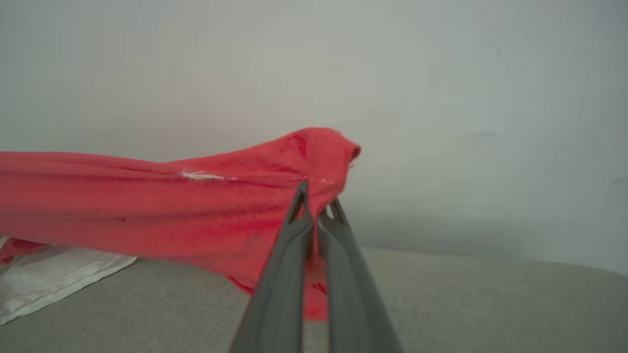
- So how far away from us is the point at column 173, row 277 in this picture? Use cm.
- 23.5 centimetres
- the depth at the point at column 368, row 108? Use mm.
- 270 millimetres
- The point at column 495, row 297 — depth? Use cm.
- 21.3 centimetres
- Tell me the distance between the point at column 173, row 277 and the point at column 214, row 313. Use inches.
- 2.5 inches
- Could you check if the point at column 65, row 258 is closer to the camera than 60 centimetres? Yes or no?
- Yes
